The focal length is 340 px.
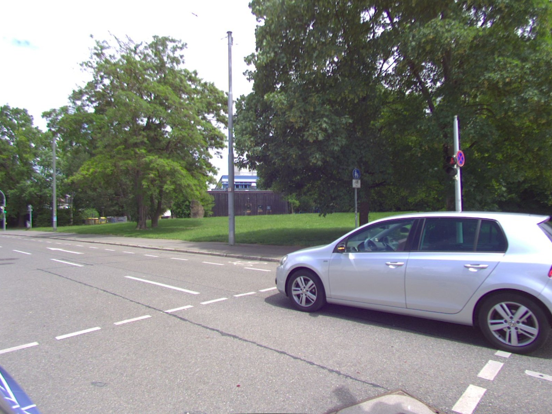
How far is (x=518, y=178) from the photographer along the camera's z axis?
11428 mm

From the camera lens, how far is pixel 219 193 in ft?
184

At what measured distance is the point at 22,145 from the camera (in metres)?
53.2

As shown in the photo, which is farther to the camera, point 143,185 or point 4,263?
point 143,185

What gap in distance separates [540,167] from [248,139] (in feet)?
38.3

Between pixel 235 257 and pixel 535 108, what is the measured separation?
406 inches

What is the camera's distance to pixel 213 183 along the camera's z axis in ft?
114

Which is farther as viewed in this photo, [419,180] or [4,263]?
[419,180]

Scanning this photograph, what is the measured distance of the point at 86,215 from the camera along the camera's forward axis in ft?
223

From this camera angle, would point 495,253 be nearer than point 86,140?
Yes

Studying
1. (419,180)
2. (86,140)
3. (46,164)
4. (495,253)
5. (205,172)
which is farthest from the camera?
(46,164)

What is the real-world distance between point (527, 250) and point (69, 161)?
59.4m

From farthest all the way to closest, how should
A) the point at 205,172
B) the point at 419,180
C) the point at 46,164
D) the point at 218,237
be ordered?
the point at 46,164 > the point at 205,172 > the point at 218,237 > the point at 419,180

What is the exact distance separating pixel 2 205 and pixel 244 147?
59.5 meters

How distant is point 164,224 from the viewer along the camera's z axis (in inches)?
1413

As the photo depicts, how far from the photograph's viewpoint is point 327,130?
11.4 meters

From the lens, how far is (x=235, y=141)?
52.7ft

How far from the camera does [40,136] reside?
54.7 m

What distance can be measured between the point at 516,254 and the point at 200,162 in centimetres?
3132

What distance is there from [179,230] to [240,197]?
1127 inches

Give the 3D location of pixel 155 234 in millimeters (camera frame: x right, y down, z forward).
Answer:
(-8716, 1944, 24884)

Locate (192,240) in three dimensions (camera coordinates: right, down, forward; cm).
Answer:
(-492, 193, 2016)

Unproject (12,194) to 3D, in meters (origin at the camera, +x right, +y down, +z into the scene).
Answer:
(-39.94, -1.81, 51.80)
